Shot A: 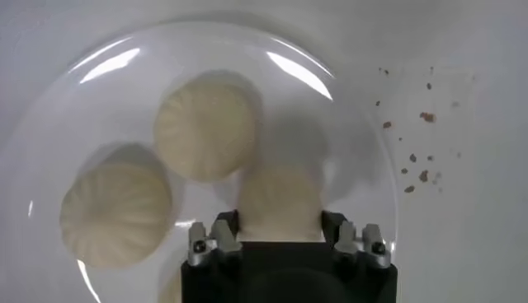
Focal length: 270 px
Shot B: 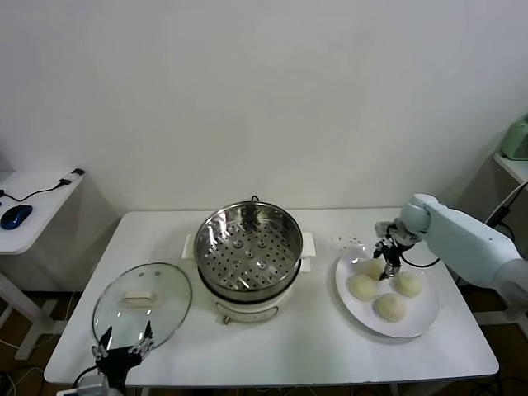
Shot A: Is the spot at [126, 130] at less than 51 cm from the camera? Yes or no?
Yes.

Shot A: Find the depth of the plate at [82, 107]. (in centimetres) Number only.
21.9

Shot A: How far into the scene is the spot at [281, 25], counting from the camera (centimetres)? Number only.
24.3

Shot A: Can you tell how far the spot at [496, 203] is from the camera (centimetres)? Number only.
25.9

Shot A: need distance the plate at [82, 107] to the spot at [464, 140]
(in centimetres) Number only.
34.3

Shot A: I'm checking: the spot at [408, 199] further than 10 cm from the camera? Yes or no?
Yes.

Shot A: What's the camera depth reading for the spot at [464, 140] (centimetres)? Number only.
25.6

